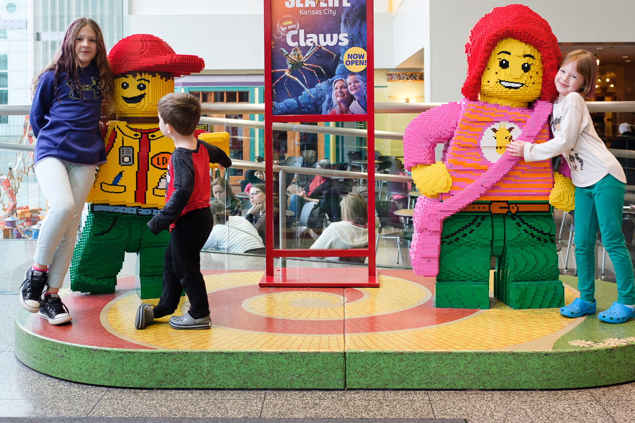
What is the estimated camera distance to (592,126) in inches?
102

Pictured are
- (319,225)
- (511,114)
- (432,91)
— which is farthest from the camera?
(432,91)

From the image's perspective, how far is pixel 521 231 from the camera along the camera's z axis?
2.79m

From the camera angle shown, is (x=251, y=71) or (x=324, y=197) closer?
(x=324, y=197)

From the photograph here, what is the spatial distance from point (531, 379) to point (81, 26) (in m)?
2.31

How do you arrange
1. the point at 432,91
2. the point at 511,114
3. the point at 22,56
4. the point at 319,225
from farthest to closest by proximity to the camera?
the point at 22,56 > the point at 432,91 > the point at 319,225 > the point at 511,114

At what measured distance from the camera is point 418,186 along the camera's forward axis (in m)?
2.79

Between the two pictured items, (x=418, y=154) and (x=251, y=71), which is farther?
(x=251, y=71)

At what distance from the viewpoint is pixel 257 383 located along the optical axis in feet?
7.41

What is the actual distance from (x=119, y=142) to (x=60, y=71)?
0.40 metres

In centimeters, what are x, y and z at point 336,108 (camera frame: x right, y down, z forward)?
(10, -53, 320)

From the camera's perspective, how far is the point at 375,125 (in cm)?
396

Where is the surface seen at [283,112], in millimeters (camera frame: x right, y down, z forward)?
(-174, -511, 3229)

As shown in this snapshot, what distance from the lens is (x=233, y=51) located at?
1017 cm

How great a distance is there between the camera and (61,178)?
2.63 m

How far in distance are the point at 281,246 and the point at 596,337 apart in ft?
6.20

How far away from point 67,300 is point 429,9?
5191 millimetres

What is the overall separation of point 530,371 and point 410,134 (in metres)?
1.10

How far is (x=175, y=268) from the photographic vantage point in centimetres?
248

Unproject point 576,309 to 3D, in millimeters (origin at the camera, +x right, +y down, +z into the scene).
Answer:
(1088, 414, 2670)

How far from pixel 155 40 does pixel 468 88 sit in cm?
147

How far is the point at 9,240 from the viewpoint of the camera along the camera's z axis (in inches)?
194

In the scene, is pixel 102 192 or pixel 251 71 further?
pixel 251 71
